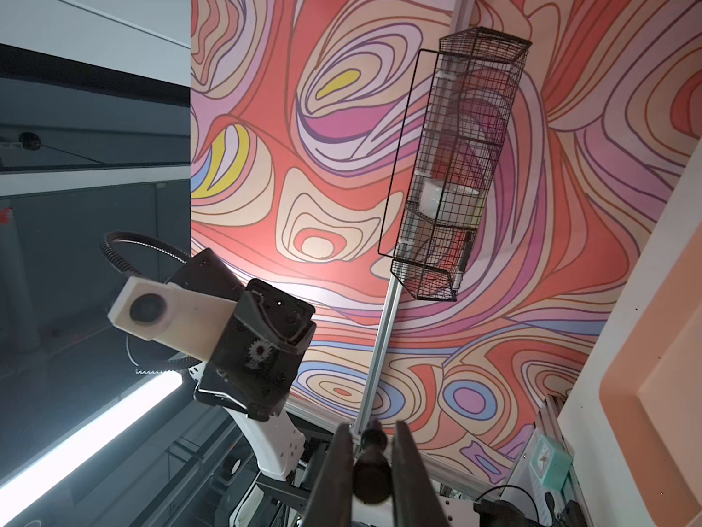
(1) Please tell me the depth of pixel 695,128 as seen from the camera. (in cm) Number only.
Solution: 44.2
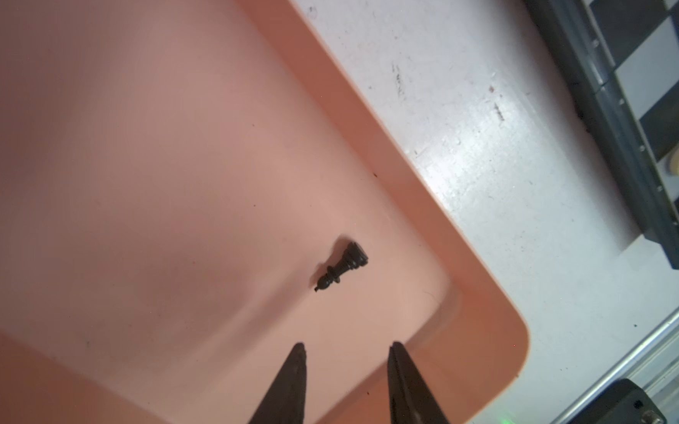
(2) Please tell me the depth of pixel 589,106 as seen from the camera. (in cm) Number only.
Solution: 11.4
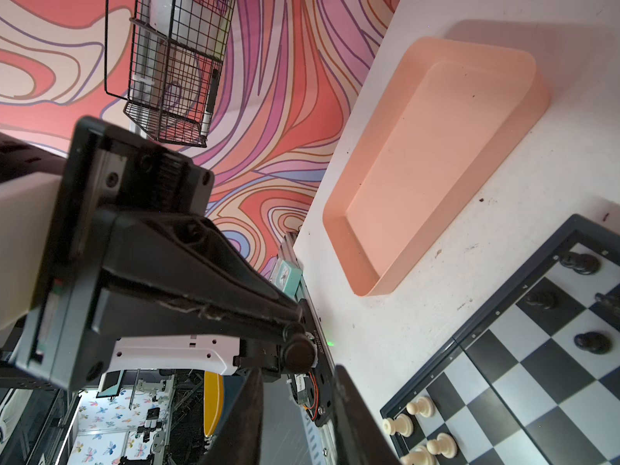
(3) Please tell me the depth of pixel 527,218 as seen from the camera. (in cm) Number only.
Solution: 23.0
